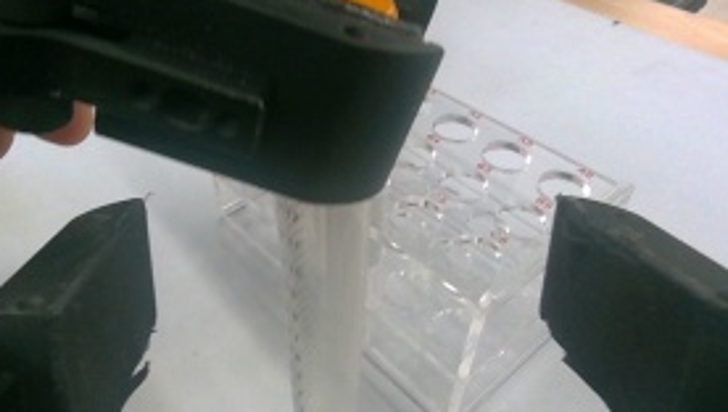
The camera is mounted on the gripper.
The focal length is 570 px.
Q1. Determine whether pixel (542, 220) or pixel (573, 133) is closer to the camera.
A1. pixel (542, 220)

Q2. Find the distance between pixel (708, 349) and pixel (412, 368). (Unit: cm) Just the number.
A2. 14.0

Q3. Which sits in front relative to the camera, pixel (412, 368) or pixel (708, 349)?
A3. pixel (708, 349)

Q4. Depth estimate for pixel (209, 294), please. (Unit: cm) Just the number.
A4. 24.9

